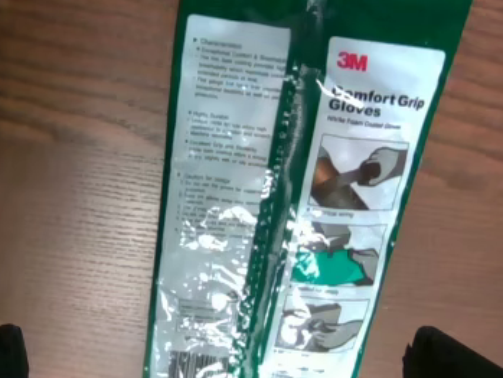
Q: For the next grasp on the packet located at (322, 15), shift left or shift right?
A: Right
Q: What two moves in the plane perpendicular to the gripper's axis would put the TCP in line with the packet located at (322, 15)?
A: Right by 0.054 meters and up by 0.048 meters
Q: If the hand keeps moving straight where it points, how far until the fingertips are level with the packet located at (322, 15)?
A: 0.168 meters
